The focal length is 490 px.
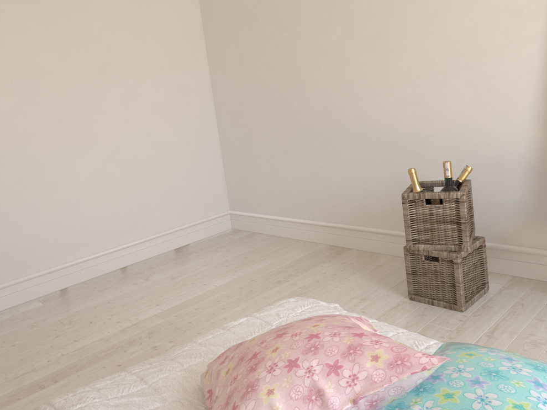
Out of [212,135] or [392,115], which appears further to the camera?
[212,135]

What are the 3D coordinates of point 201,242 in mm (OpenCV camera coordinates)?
(-568, 292, 3882)

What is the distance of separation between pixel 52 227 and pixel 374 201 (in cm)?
206

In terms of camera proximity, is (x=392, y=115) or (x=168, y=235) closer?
(x=392, y=115)

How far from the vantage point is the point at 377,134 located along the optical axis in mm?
2895

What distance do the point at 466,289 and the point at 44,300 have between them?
244 cm

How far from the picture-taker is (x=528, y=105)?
7.40ft

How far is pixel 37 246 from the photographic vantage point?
312cm

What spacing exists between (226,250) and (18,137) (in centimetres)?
157

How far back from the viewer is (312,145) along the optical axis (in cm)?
329

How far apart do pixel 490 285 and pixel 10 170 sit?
2.79m

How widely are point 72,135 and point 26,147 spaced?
293 mm

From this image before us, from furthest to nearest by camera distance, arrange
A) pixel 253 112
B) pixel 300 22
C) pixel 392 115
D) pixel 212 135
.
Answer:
pixel 212 135
pixel 253 112
pixel 300 22
pixel 392 115

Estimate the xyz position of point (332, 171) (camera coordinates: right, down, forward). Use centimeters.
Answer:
(39, -22, 322)

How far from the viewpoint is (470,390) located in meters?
0.67

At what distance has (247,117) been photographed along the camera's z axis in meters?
3.70

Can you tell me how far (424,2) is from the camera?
2.47 m

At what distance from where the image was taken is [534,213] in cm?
237

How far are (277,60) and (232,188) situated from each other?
1.19 metres

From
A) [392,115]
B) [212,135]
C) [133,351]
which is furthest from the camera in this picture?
[212,135]

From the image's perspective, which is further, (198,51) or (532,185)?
(198,51)

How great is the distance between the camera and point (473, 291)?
7.57ft

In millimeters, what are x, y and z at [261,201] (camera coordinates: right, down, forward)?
(-97, -28, 3833)
